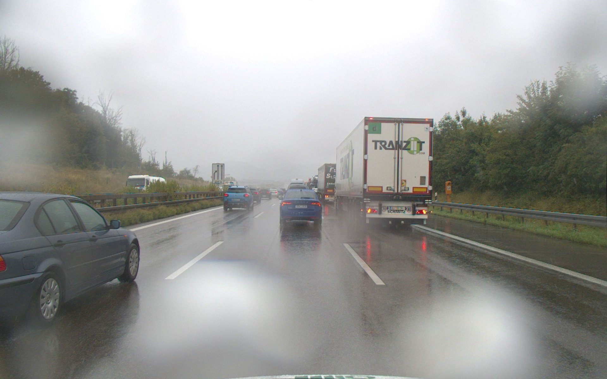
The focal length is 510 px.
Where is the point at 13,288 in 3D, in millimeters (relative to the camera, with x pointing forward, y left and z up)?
(4693, 2709, -893)

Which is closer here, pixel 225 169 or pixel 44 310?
pixel 44 310

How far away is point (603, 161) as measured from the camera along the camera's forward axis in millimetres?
21206

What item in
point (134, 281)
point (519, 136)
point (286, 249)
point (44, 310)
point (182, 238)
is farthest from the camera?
point (182, 238)

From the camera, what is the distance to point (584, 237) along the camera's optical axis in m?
15.8

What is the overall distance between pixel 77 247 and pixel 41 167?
81.6 m

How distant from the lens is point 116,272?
7.70 metres

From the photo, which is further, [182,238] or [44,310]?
[182,238]

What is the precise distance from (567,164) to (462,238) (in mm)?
11073

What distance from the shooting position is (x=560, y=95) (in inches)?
1049

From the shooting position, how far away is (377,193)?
1892 centimetres

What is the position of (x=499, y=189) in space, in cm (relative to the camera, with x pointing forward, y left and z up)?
(3418, -1282, -23)

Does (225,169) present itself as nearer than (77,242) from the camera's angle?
No

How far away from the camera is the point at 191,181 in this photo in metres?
52.5

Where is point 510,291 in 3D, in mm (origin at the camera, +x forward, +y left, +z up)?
(7722, -3053, -1510)

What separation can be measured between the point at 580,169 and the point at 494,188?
13133 millimetres

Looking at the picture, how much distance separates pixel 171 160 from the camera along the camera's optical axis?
5184cm

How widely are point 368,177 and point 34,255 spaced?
15.0 meters

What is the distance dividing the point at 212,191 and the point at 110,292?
4617 cm

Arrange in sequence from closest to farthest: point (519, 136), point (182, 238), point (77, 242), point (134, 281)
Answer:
point (77, 242) → point (134, 281) → point (519, 136) → point (182, 238)

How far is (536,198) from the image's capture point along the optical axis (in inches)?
1108

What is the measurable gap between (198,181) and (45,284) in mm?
48195

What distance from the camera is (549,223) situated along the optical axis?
19.2m
